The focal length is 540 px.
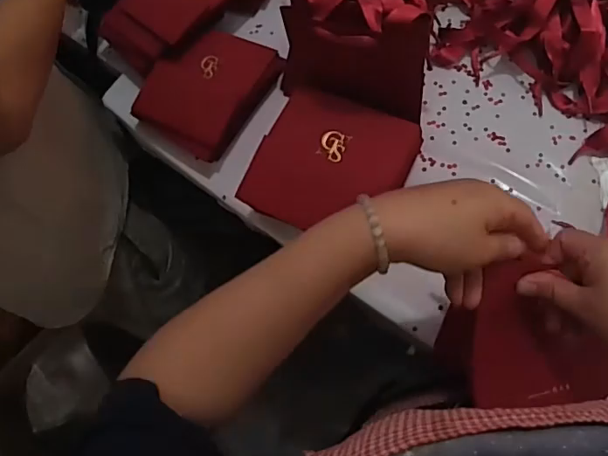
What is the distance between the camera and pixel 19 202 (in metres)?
0.606

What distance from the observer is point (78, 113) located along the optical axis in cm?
61.4

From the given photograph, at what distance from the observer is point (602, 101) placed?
0.512m

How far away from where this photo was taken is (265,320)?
322 millimetres

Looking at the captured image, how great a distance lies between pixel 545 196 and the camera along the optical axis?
0.513 m

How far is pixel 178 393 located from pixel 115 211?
412mm

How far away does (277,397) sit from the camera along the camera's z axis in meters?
1.173

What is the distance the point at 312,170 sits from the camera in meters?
0.524

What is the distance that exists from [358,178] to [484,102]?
0.179 m

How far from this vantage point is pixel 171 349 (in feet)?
1.056

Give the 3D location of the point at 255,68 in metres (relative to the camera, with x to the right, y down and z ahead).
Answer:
(-0.058, -0.181, 0.596)

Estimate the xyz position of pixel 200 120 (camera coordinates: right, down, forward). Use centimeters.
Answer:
(-11.7, -11.7, 58.6)

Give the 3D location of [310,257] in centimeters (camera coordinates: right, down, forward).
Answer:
(0.4, 1.7, 31.6)

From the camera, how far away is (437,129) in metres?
0.564
